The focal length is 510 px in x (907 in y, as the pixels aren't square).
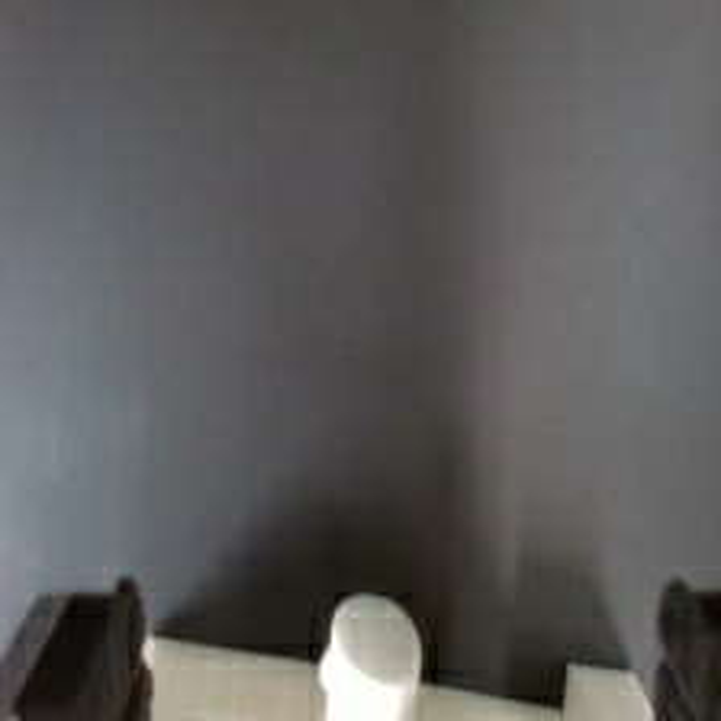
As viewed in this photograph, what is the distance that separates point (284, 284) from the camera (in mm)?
132

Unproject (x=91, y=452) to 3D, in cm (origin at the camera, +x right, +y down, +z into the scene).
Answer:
(-7.3, 1.5, 13.6)

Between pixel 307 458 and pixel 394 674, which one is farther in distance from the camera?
pixel 307 458

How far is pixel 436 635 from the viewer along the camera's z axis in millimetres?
148

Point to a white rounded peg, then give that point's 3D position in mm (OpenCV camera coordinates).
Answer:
(371,655), at (1, 37, 112)

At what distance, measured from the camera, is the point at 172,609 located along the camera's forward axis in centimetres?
14.4

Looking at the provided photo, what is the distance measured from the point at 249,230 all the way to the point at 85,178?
0.040 meters

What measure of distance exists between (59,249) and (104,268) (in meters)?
0.011

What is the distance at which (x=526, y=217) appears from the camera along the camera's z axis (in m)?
0.132

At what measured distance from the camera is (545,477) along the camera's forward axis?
0.142 m

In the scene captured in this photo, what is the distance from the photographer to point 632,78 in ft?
0.419

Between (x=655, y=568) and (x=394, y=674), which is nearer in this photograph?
(x=394, y=674)

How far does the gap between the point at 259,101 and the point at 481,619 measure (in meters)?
0.101

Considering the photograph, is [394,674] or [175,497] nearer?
[394,674]

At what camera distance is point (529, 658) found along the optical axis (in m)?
0.150

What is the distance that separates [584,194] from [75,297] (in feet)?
0.431

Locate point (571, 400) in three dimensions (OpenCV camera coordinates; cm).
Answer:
(5.6, 0.7, 13.9)

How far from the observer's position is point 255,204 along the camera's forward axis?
0.129m
